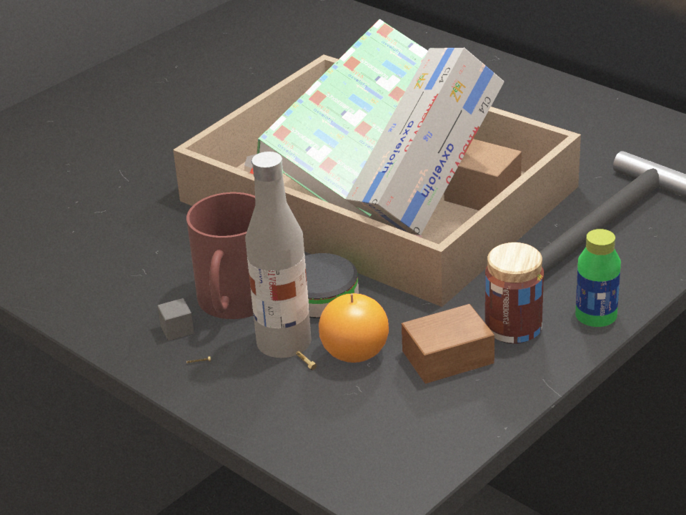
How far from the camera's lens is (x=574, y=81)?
6.725ft

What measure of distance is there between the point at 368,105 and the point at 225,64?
1.459ft

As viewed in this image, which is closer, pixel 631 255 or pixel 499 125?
pixel 631 255

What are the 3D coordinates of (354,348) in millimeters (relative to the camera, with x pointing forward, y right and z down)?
(1525, 12, 95)

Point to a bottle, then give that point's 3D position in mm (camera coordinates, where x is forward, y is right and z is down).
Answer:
[598,280], at (1556, 272, 25)

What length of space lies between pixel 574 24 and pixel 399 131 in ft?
1.61

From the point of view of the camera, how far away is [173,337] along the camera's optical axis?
1.61 meters

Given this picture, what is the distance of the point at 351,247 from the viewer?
1682mm

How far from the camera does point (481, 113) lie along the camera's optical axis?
1.68 meters

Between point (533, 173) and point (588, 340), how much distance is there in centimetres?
23.9

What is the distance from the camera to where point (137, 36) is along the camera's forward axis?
2.21m

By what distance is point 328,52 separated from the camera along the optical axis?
2160 millimetres

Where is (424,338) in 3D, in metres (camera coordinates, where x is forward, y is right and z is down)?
(1.525, 0.085, 0.085)

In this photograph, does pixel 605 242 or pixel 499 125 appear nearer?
pixel 605 242

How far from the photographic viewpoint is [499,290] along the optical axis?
1.53 metres

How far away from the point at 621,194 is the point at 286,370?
19.06 inches

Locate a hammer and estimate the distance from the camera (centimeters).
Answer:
(615, 204), 174.4 centimeters

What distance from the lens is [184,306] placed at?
5.281 feet
